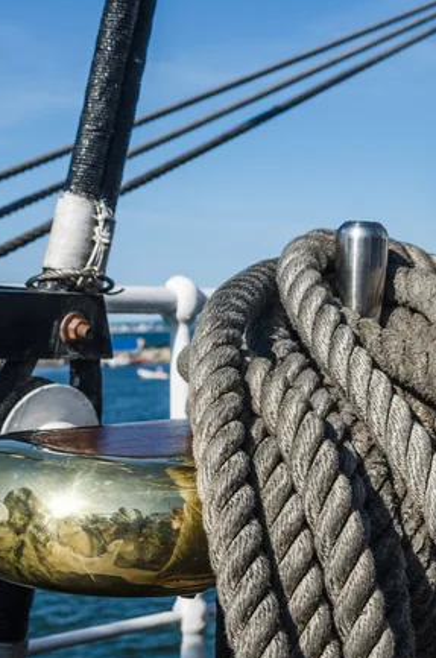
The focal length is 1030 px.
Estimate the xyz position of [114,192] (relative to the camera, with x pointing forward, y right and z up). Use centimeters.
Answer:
(211, -21, 28)

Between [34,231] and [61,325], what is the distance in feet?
2.28

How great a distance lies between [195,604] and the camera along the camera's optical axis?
2.49 meters

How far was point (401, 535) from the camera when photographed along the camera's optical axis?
99 cm

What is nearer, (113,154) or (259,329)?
(259,329)

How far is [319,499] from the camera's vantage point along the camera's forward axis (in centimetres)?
92

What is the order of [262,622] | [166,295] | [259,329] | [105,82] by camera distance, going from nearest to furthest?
[262,622] → [259,329] → [105,82] → [166,295]

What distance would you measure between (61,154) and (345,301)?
2024 mm

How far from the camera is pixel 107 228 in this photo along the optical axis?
6.84ft

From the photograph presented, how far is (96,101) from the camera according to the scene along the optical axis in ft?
6.75

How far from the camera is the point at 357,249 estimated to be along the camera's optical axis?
115cm

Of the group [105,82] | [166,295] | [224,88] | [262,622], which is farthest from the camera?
[224,88]

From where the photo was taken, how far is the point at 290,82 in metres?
3.38

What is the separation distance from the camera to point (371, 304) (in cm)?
116

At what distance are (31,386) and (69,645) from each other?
0.72 meters

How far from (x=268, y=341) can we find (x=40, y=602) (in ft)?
33.2

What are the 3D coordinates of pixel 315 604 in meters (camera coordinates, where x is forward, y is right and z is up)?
(0.91, 0.09, -0.24)

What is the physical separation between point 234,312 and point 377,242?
0.64ft

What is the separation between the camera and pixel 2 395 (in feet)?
6.42

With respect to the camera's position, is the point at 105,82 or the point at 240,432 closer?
the point at 240,432

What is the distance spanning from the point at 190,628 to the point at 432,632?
1516mm

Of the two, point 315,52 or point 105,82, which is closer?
point 105,82

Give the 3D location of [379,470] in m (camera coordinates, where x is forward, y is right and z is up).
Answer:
(1.00, 0.16, -0.14)
